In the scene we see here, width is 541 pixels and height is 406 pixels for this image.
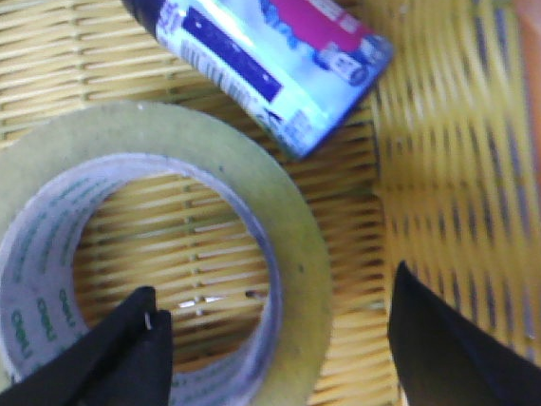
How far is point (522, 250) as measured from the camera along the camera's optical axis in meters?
0.13

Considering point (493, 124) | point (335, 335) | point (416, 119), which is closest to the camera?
point (493, 124)

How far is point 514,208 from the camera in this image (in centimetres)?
13.0

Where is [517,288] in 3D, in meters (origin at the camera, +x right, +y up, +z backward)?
(0.070, -0.024, -0.134)

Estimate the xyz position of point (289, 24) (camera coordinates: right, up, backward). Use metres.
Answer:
(0.006, 0.051, -0.133)

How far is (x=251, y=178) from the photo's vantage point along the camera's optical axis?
5.22 inches

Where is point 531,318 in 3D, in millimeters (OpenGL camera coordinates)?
(72, -32, -132)

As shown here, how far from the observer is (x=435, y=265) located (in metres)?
0.16

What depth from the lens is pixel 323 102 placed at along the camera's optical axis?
5.28 inches

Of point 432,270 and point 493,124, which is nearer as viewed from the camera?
point 493,124

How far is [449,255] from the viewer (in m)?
0.15

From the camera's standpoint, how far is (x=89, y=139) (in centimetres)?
13.2

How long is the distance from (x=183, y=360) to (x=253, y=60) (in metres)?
0.12

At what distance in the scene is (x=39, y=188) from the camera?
132 mm

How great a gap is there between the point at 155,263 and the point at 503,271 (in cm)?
12.1

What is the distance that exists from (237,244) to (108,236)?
50mm

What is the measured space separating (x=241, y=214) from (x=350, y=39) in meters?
0.06

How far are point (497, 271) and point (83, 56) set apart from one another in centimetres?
16.1

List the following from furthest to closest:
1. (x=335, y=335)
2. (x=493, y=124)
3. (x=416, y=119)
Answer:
(x=335, y=335), (x=416, y=119), (x=493, y=124)

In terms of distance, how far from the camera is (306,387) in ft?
0.44

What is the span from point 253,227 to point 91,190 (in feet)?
0.20
